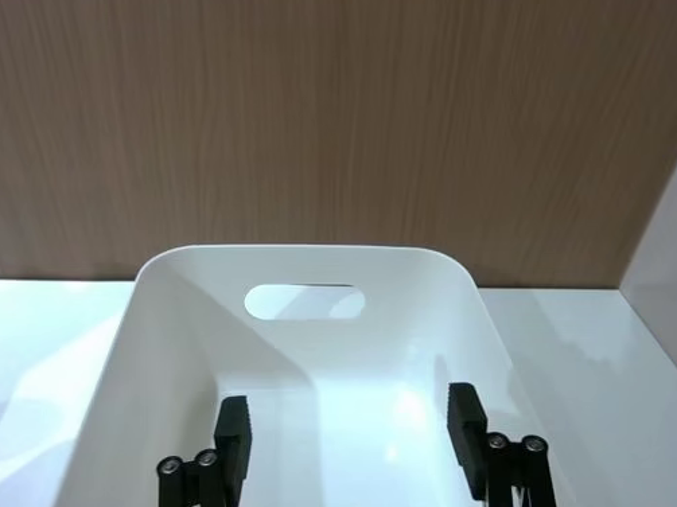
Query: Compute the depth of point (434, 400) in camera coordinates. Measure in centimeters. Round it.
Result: 36
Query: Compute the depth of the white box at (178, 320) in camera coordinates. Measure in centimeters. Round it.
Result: 33
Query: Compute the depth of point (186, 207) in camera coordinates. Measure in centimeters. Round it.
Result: 43
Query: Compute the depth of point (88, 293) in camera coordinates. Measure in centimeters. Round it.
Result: 45
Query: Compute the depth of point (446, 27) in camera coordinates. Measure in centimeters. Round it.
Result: 35
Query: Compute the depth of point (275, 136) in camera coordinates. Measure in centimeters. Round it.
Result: 40
